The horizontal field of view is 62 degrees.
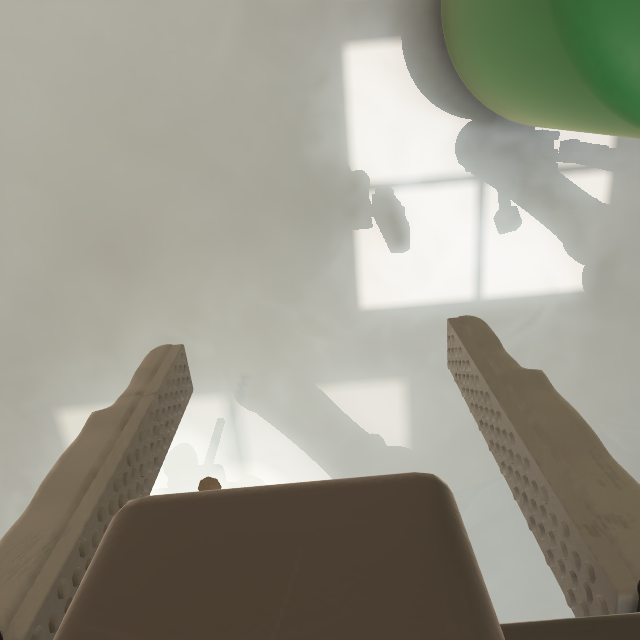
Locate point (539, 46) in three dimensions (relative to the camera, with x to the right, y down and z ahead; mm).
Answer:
(50, -63, 123)

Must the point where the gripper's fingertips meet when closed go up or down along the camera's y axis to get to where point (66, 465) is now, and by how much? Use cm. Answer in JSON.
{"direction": "down", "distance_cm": 1.9}

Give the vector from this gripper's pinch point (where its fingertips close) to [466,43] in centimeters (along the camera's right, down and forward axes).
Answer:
(4.8, -10.0, 0.4)

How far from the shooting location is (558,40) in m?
0.113

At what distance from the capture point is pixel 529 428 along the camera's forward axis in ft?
0.352

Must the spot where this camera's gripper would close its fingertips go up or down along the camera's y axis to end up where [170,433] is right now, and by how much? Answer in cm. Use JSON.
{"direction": "down", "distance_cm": 2.0}

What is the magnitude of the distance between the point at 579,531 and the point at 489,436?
0.046 m

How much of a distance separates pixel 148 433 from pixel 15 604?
0.051 metres

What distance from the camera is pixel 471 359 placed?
138 millimetres

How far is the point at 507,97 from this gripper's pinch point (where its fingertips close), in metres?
0.101

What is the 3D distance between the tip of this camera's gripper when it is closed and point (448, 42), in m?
0.122

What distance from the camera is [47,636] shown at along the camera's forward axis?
0.080 meters

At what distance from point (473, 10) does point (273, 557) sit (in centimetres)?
16.5

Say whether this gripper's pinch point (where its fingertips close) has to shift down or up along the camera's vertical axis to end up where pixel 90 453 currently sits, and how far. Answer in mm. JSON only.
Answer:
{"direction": "down", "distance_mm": 17}

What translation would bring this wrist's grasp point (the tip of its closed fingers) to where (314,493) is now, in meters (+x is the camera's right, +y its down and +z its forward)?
(0.000, 0.004, -0.121)

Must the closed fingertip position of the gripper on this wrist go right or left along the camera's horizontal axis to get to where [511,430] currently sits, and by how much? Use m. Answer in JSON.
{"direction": "right", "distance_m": 0.040}

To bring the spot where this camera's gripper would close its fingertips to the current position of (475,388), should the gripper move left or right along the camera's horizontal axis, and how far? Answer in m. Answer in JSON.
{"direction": "right", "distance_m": 0.041}

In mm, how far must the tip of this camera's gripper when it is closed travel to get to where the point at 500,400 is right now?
65

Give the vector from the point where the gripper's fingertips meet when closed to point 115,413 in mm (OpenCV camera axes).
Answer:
(-48, 11, -40)

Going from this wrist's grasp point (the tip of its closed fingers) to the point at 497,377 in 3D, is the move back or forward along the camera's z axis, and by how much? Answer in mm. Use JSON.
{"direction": "back", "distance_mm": 41}
